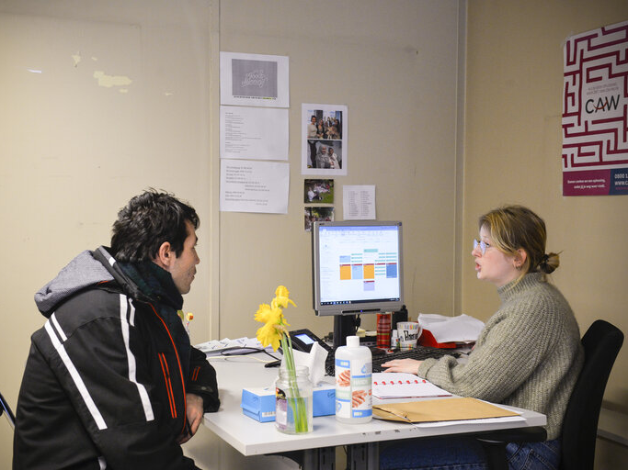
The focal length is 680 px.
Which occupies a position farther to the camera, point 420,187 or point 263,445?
point 420,187

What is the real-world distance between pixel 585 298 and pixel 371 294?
3.11 ft

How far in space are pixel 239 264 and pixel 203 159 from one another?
0.54m

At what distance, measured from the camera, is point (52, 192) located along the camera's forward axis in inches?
119

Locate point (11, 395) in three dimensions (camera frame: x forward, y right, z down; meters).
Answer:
(3.01, -1.34, 0.71)

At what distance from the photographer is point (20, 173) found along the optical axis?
9.80 feet

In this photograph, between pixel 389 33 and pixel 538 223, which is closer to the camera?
pixel 538 223

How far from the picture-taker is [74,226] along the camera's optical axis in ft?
10.1

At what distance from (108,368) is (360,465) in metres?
0.68

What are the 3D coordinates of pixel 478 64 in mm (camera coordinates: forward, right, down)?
(3601, 867, -899)

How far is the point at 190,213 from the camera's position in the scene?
1.99m

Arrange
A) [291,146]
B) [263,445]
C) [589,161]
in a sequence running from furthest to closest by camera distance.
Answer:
[291,146]
[589,161]
[263,445]

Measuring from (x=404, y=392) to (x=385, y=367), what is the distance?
347 mm

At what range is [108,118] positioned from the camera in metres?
3.11

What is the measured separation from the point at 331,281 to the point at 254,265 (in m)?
0.82

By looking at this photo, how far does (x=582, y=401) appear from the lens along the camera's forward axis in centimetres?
192

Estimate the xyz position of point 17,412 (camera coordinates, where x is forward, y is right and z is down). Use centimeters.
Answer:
(171, -75, 45)

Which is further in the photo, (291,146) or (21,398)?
(291,146)

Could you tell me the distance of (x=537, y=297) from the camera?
2027 mm

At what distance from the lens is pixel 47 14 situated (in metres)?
3.01

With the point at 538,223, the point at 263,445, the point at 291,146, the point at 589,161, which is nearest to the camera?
the point at 263,445

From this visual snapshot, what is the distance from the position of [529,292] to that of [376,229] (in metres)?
0.77

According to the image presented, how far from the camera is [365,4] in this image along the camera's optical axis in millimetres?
3521
